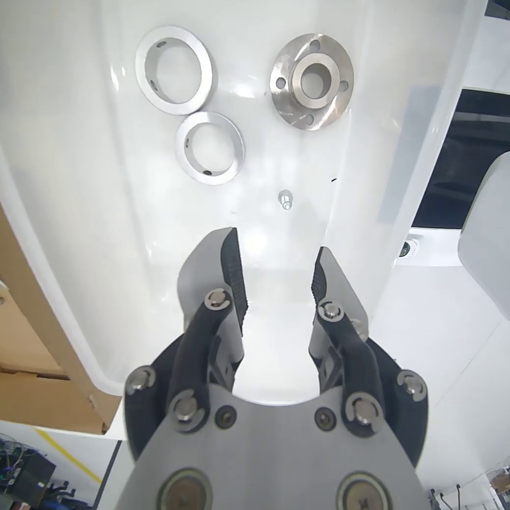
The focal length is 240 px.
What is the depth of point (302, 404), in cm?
6.2
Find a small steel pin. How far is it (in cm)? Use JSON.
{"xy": [285, 199], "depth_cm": 20.2}
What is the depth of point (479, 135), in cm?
51.1
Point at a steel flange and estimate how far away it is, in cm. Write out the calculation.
Location: (288, 104)
Edges: (269, 82), (354, 82)
Size in pixels = 354 - 269 = 85 px
True size ≈ 5.7 cm
Distance = focal length · true size / size in pixels = 240 · 5.7 / 85 = 16.1 cm
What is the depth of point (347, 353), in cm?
7.5
